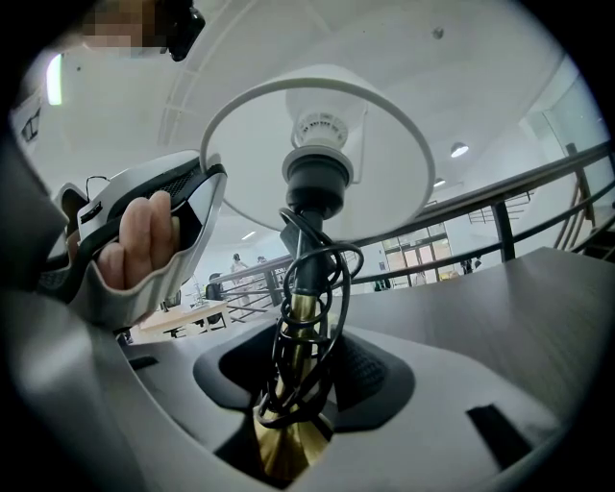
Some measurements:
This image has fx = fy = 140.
Is the spot at (395, 328) nearer to the camera than the spot at (368, 277), or the other way round?
the spot at (395, 328)
Depth estimate for the spot at (280, 298), please. (Unit: millimetres)
1101 mm
Can you tell how far the spot at (398, 320) is from the camera, in millimetres?
310 mm
For the spot at (371, 304) and the spot at (213, 292), whose distance to the camera is larger?
the spot at (213, 292)
For this image, determine the depth of the spot at (422, 309). (Unit: millimetres)
306 mm
